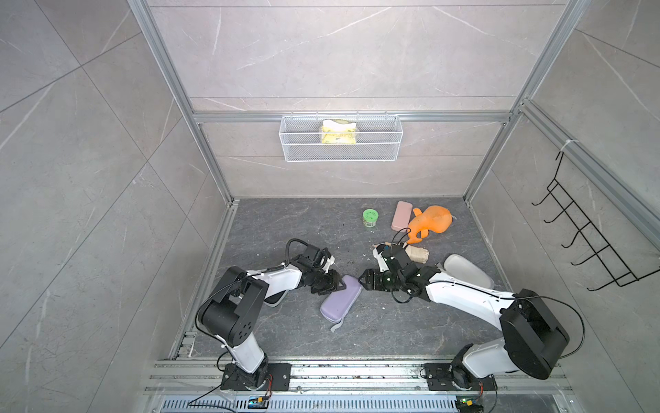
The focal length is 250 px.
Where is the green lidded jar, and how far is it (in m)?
(370, 216), 1.102 m
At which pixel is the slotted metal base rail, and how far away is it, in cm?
(301, 388), 74.3 cm
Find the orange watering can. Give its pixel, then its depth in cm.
(438, 219), 105.6 cm
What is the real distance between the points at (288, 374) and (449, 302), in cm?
51.9
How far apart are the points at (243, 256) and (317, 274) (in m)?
0.393
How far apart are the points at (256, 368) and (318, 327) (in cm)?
25.4
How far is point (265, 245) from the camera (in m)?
1.063
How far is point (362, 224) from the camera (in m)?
1.130
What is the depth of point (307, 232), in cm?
110.2
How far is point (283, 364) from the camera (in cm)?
77.0
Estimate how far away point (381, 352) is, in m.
0.799
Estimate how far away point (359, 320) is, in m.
0.864
